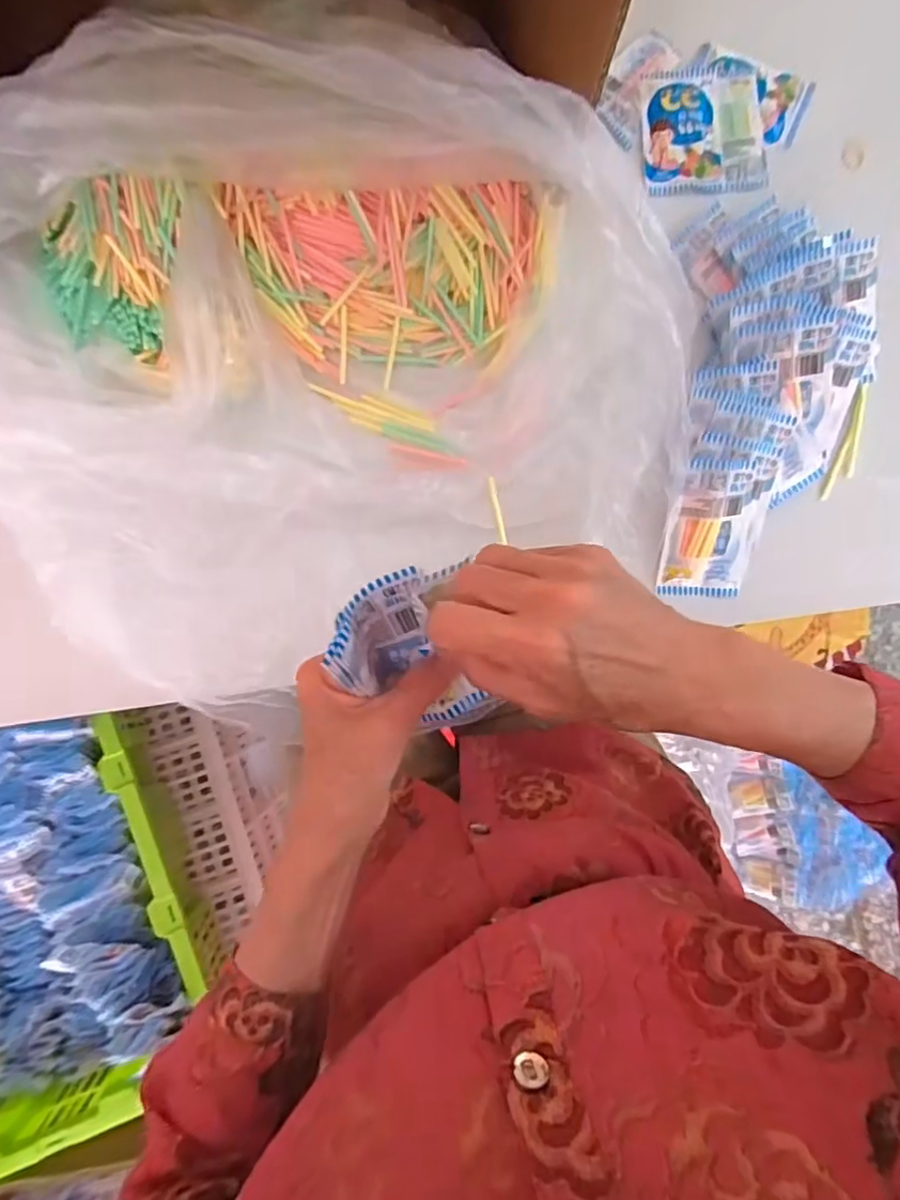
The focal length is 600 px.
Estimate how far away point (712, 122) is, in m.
0.504
